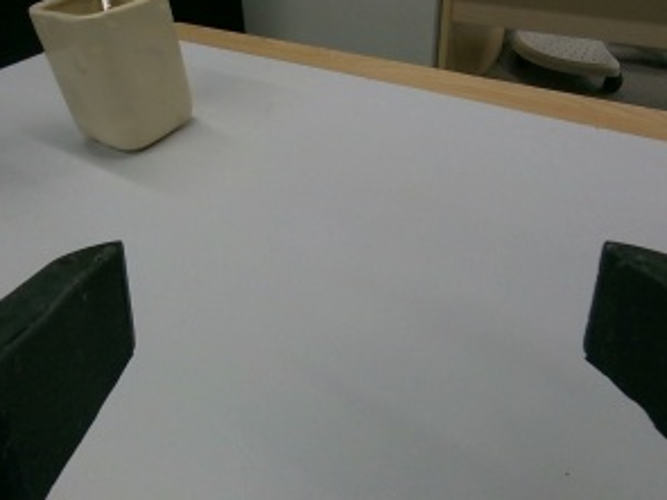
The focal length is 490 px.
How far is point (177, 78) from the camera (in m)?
0.390
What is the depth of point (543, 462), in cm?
18.5
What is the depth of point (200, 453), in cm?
19.9
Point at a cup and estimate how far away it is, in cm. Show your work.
Location: (116, 62)
Edges: (59, 83), (178, 33)
Span in the image = sqrt((178 - 59)**2 + (83 - 33)**2) = 129 px
Actual span ~ 9.7 cm
Depth = focal length * actual span / span in the image = 490 * 9.7 / 129 = 36.8 cm
